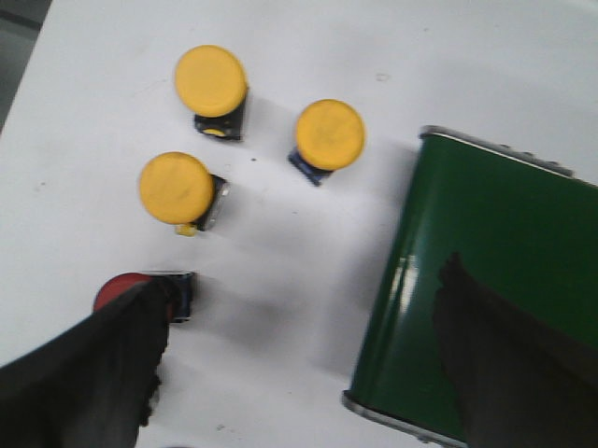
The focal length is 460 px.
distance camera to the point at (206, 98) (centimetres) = 24.2
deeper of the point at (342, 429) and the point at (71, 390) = point at (342, 429)
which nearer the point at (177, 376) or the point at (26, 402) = point at (26, 402)
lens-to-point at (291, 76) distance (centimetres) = 32.1
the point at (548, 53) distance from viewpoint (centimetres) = 32.9
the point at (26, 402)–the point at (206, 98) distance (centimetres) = 19.7
